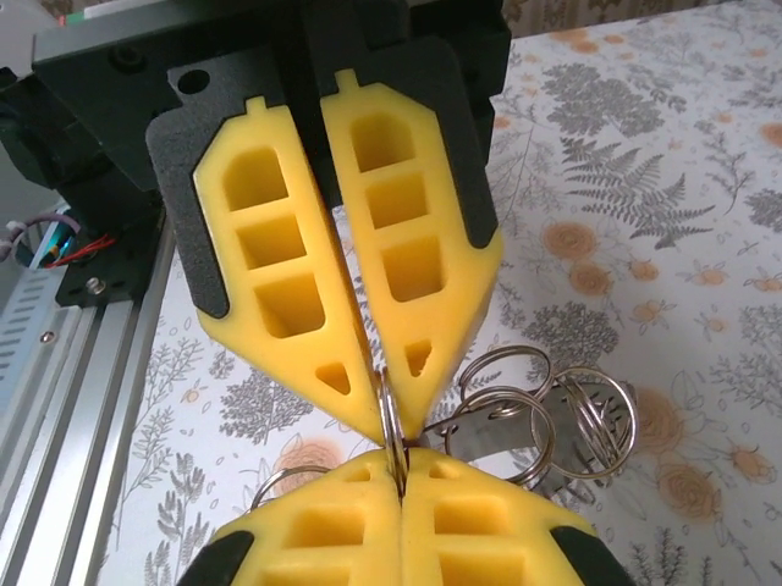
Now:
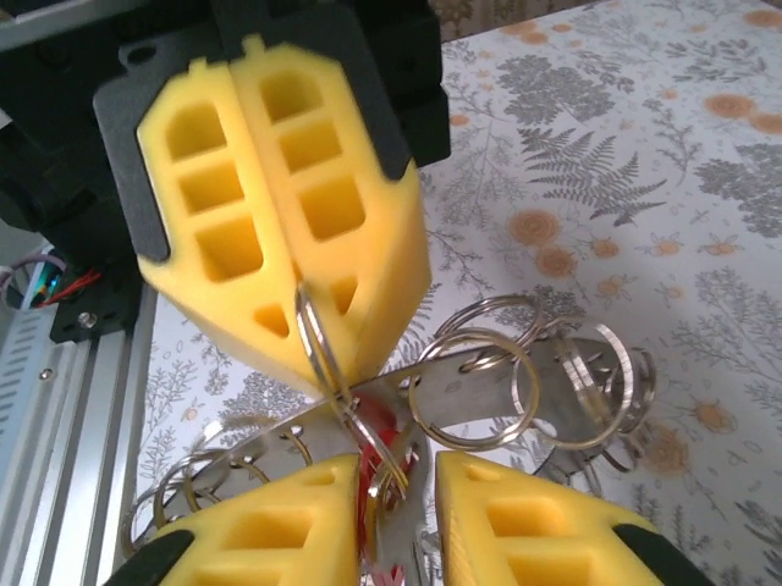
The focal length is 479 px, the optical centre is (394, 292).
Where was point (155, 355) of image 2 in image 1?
[161, 330]
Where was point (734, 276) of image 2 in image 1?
[780, 315]
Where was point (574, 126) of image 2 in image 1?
[620, 140]
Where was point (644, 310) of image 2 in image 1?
[682, 341]
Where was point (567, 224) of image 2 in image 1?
[605, 240]
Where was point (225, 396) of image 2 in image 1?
[229, 381]
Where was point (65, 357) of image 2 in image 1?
[68, 321]
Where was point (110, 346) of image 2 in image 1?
[116, 315]
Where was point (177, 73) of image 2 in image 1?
moved
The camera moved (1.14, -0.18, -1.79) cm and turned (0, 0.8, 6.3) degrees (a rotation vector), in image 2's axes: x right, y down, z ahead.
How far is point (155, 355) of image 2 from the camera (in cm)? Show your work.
In image 1: (161, 330)
Lens distortion: small
With the camera's turn undone = (161, 330) rotated by (0, -0.8, -6.3) degrees = (158, 356)
Parallax in x = 158 - 155 = 3 px, too small to triangulate
Depth by eye: about 37.0 cm
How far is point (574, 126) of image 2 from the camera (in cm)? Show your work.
In image 1: (620, 140)
Lens distortion: small
With the camera's turn undone = (620, 140) rotated by (0, -0.8, -6.3) degrees = (594, 118)
Parallax in x = 594 - 574 = 20 px
Pixels from centre = 594 - 394 = 200 px
Depth = (focal length * move right - pixels from centre * move ahead) / parallax = (479 * 1.14 - 200 * (-1.79)) / 20 = (546.06 - (-358)) / 20 = 904.06 / 20 = 45.2 cm
